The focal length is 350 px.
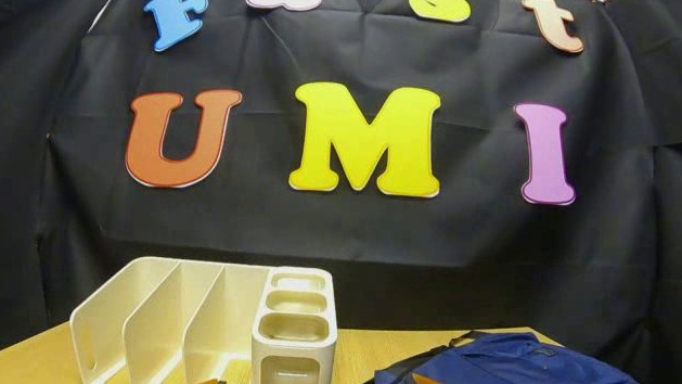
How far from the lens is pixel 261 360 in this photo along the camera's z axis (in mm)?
318

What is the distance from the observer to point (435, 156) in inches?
29.19

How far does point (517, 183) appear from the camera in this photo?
712 millimetres

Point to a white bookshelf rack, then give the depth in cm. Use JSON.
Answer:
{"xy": [194, 320], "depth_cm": 35.8}

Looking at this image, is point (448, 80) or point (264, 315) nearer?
point (264, 315)

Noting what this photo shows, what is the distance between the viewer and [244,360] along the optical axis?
466 mm

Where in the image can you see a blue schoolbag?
(541, 380)

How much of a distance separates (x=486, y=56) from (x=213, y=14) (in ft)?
2.46

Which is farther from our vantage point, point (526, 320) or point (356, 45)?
point (356, 45)

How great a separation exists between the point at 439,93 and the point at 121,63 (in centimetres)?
84.9

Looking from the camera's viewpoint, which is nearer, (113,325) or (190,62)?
(113,325)

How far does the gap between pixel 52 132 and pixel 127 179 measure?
326mm

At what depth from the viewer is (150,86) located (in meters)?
0.77

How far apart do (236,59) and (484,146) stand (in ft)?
2.12

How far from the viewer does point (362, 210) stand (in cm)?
72.5

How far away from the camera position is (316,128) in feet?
2.48

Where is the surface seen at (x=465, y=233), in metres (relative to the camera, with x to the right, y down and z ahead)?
(0.273, 0.096, 0.710)

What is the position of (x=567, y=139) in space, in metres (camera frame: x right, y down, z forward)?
(0.560, -0.172, 0.714)

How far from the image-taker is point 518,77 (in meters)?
0.75
